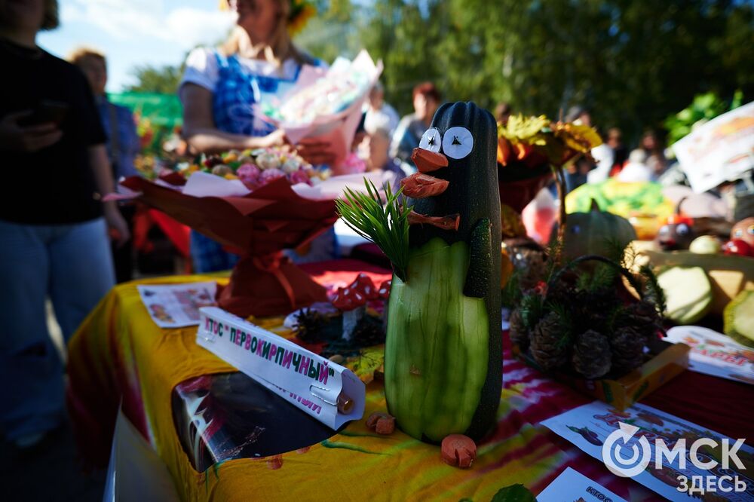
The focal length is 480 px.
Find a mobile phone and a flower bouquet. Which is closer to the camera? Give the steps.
Mobile phone: at (46, 113), depth ≈ 116.4 cm
Flower bouquet: at (252, 225), depth ≈ 85.0 cm
Depths: 85.0 < 116.4
Answer: flower bouquet
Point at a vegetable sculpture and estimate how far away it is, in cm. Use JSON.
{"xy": [441, 277], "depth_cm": 51.6}
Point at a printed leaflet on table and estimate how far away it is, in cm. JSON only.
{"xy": [176, 302], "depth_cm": 98.1}
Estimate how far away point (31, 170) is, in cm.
130.1
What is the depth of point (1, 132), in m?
1.180
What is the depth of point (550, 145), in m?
0.867
